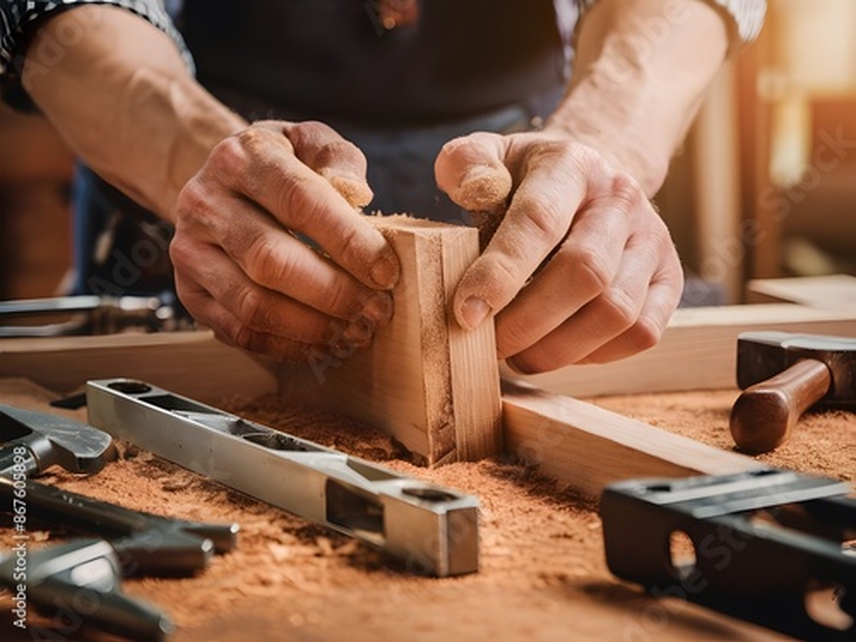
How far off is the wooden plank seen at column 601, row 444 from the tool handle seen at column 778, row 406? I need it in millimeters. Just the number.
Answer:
91
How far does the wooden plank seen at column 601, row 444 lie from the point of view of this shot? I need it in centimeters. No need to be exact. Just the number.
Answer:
69
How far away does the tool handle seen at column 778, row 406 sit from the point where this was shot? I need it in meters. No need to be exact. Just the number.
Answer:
0.72
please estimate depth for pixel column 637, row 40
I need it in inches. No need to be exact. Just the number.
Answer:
41
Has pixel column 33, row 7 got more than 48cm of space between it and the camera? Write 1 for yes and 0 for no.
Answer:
1
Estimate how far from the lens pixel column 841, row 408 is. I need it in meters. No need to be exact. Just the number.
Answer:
0.81
